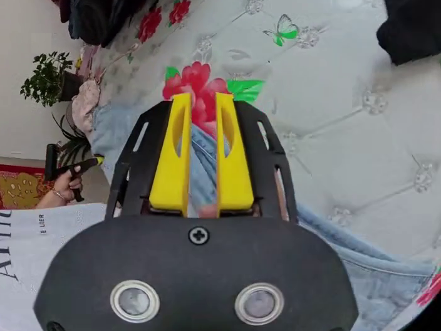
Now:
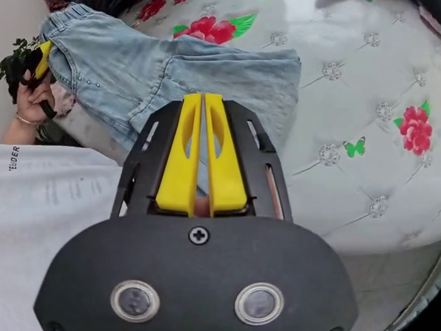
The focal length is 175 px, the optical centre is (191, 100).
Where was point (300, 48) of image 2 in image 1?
[317, 173]
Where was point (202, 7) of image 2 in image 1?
[196, 41]
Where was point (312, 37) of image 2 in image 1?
[344, 157]
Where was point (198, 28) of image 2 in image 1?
[190, 80]
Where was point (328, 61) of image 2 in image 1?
[347, 207]
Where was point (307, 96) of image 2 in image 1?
hidden
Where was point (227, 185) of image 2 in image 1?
moved
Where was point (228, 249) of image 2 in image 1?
on the gripper
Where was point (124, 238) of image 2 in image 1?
on the gripper
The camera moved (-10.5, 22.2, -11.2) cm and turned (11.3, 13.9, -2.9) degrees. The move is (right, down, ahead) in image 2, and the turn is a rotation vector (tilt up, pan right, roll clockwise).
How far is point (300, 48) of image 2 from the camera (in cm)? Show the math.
In image 1: (317, 173)
Lens distortion: too large to triangulate
Depth ≈ 28.5 cm
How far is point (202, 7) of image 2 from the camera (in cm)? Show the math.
In image 1: (196, 41)
Lens distortion: too large to triangulate
Depth ≈ 48.1 cm
